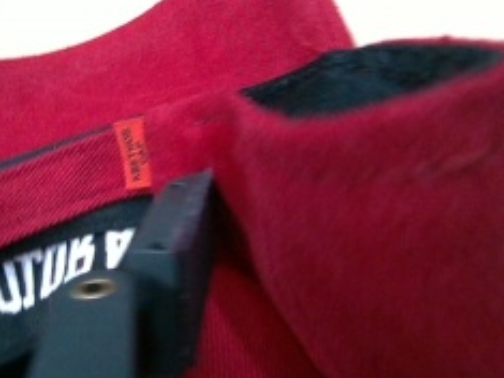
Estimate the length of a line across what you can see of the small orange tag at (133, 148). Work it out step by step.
Actual size ≈ 2.1 cm
Opposite edges: (127, 118), (141, 188)
Size in the image = √((141 - 127)² + (188 - 118)²) = 71 px
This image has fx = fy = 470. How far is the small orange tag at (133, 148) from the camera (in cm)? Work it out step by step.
Distance = focal length × actual size / size in the image = 470 × 2.1 / 71 = 13.9 cm
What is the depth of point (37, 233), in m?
0.128
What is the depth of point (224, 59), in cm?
16.0
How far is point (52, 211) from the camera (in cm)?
12.6
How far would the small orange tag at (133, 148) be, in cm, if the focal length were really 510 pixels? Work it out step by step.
Distance = focal length × actual size / size in the image = 510 × 2.1 / 71 = 15.1 cm
